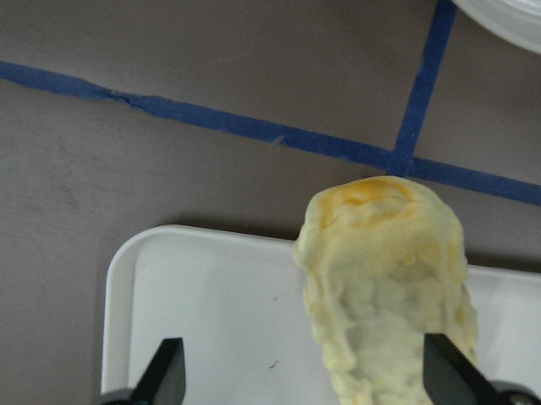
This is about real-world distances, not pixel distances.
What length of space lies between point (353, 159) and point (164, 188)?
0.323 ft

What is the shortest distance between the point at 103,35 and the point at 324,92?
11.0cm

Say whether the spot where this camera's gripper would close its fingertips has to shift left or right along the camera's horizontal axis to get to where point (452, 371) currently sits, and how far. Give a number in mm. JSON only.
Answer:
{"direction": "right", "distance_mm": 44}

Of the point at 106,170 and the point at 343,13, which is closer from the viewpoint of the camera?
the point at 343,13

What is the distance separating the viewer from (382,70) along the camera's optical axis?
0.618 feet

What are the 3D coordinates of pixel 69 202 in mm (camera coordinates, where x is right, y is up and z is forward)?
(-107, 0, 208)

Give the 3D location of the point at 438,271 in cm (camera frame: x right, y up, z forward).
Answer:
(6.4, -2.7, 15.1)

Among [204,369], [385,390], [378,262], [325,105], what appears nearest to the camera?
[378,262]

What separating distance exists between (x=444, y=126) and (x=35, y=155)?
20.8 centimetres

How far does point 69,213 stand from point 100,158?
0.035 m

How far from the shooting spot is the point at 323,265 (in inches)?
6.10

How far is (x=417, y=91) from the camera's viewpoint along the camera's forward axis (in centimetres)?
19.0

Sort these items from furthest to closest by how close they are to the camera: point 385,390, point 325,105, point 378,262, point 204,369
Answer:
1. point 204,369
2. point 325,105
3. point 385,390
4. point 378,262

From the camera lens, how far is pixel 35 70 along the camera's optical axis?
19.4cm

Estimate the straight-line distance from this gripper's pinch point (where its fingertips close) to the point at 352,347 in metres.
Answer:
0.023

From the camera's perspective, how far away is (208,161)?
0.201 m

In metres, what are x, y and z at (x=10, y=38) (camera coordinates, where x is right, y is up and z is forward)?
(-0.128, 0.081, 0.191)

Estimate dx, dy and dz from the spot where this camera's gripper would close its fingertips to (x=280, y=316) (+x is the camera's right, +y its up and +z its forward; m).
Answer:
(-0.007, -0.006, 0.057)

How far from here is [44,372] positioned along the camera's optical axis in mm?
232

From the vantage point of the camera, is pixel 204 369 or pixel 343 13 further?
pixel 204 369

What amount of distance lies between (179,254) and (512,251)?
6.91 inches

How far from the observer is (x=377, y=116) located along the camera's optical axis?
19.3 centimetres

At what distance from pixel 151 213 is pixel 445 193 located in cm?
15.3

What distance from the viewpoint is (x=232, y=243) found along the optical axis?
20.8cm

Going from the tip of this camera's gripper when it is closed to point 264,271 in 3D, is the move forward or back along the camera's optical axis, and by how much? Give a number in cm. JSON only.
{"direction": "forward", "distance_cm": 5.1}

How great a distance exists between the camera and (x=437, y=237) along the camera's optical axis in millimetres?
149

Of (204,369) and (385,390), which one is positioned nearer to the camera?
(385,390)
